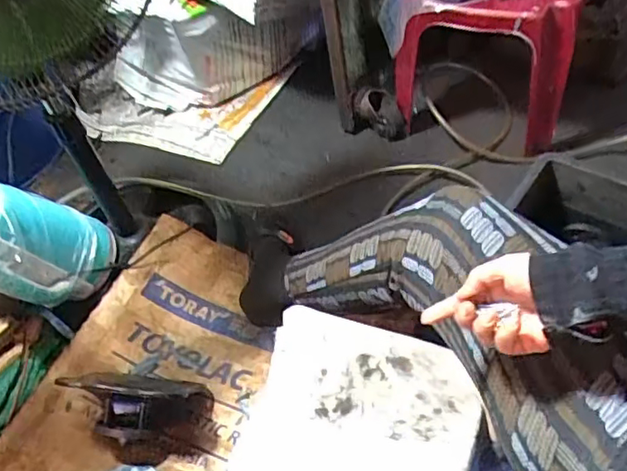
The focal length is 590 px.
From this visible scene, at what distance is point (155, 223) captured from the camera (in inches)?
44.80

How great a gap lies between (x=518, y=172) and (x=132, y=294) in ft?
2.671

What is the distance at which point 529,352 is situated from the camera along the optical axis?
50.8 centimetres

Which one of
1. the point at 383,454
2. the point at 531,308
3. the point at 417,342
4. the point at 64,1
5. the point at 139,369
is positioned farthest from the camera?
the point at 64,1

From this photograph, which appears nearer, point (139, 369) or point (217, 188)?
point (139, 369)

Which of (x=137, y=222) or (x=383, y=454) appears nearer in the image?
(x=383, y=454)

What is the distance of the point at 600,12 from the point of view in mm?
1432

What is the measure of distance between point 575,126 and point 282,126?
2.239 feet

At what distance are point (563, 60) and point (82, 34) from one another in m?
1.079

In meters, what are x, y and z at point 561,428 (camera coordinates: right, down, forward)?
(0.218, 0.170, 0.513)

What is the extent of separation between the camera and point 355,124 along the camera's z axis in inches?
54.92

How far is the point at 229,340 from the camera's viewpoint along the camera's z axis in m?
1.013

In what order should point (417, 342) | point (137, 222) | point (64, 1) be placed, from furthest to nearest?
1. point (64, 1)
2. point (137, 222)
3. point (417, 342)

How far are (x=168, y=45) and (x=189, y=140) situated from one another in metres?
0.218

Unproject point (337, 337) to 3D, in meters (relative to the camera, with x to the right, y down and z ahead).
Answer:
(0.029, 0.122, 0.694)

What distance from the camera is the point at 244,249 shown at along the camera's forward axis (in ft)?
3.774

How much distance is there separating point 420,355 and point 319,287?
0.683 ft

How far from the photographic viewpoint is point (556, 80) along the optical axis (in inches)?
50.37

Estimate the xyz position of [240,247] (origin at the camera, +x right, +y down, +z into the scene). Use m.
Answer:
(-0.144, 0.024, 1.166)

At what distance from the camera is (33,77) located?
79.1 centimetres

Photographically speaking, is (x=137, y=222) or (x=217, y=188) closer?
(x=137, y=222)

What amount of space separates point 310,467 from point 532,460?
216 millimetres

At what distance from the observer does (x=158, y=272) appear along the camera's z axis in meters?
1.067
